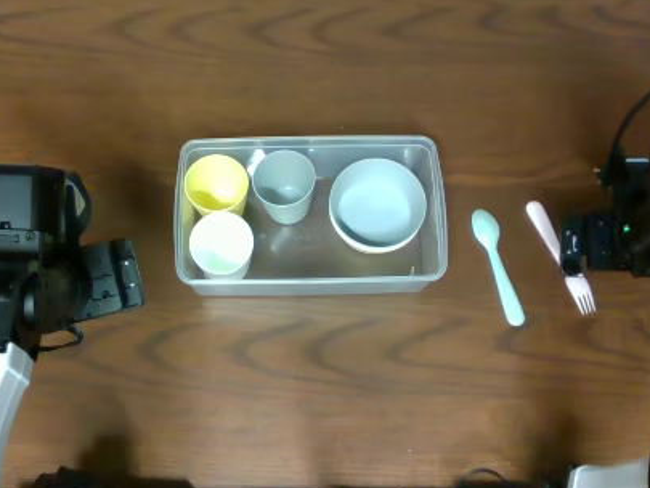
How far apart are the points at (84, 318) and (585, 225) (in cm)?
51.8
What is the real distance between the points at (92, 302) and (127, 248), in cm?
6.1
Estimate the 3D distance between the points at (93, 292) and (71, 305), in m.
0.05
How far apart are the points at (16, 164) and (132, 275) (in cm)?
17.1
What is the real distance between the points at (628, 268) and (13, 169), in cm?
59.6
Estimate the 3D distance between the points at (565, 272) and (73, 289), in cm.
50.6
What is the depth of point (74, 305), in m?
0.60
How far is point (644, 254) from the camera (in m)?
0.71
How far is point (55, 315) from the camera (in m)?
0.52
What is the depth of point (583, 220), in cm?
78.6
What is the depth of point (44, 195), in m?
0.55
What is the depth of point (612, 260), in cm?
75.1
